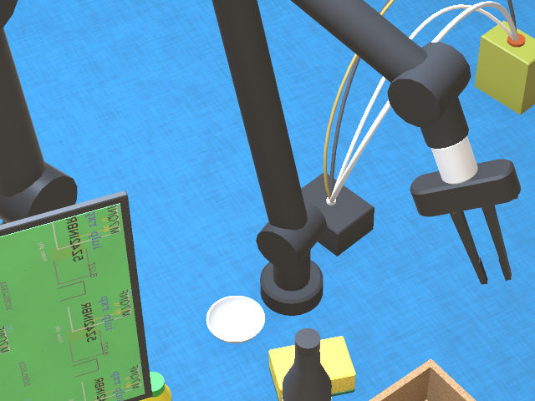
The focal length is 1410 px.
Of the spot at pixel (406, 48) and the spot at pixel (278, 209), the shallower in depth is the spot at pixel (406, 48).
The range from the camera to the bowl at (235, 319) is 195 cm.
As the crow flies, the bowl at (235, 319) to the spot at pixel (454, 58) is 56 cm.
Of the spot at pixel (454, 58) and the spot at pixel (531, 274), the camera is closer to the spot at pixel (454, 58).
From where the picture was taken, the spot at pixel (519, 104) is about 221 cm away.
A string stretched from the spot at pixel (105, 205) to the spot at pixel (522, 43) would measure 95 cm.
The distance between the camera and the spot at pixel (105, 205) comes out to 144 cm.
